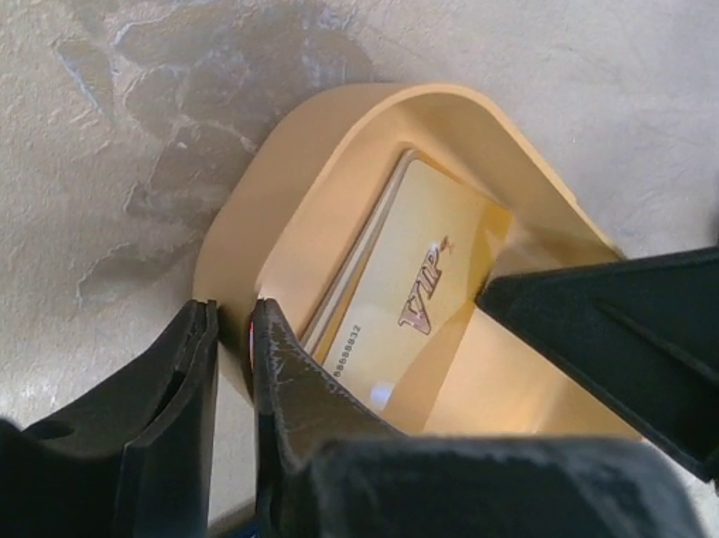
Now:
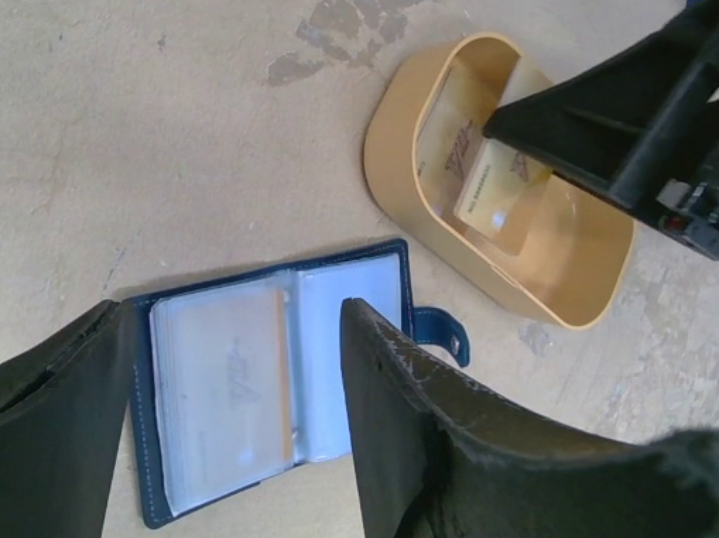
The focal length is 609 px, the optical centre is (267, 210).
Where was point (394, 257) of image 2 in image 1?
hidden
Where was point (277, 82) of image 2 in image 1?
[101, 304]
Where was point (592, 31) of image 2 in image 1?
[636, 61]
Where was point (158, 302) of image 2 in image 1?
out of view
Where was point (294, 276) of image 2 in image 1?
out of view
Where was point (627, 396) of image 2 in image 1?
hidden
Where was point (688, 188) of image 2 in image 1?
moved
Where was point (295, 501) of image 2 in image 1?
out of view
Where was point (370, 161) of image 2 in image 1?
hidden
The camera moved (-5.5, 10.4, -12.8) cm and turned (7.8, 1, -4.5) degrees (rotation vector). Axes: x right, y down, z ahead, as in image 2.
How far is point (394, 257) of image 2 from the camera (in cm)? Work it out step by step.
In image 1: hidden, so can't triangulate
Depth by eye ≈ 31.1 cm
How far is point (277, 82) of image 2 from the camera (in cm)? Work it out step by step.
In image 1: (101, 304)
Lens distortion: small
Without the rotation = (101, 304) rotated by (-7.8, -1, 4.5) degrees = (74, 377)
Disparity in y = 377 − 82 = 295 px
Pixels from centre = 377 − 210 = 167 px
Depth = (focal length × move down − pixels from centre × move ahead) / disparity = (609 × 10.4 − 167 × (-12.8)) / 295 = (6333.6 − (-2137.6)) / 295 = 8471.2 / 295 = 28.7 cm
